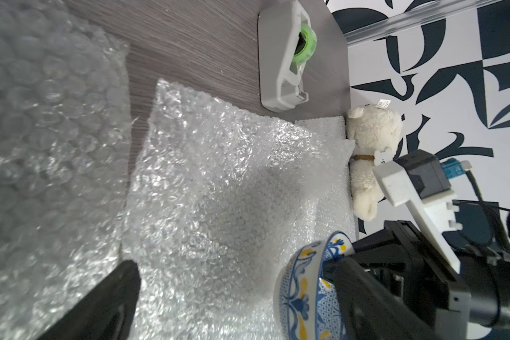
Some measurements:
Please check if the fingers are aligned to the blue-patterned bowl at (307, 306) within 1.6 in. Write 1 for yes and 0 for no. 0
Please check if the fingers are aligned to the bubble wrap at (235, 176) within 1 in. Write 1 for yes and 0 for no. 0
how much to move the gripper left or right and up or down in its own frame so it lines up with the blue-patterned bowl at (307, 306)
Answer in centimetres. The gripper should go 5.3 cm right and 7.9 cm down.
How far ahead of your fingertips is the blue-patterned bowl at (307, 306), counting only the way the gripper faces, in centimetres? Roughly 3.3 cm ahead of the tips.
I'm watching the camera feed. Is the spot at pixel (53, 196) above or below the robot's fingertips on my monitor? The spot at pixel (53, 196) appears above the robot's fingertips in the frame.
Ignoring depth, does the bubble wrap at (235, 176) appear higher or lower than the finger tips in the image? In the image, the bubble wrap at (235, 176) appears higher than the finger tips.
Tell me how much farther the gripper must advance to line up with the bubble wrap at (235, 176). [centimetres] 12.9 cm from the fingertips.
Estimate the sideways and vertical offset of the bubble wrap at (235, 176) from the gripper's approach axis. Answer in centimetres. To line the gripper up with the bubble wrap at (235, 176) in its own frame, it should move 0.4 cm right and 4.1 cm down.
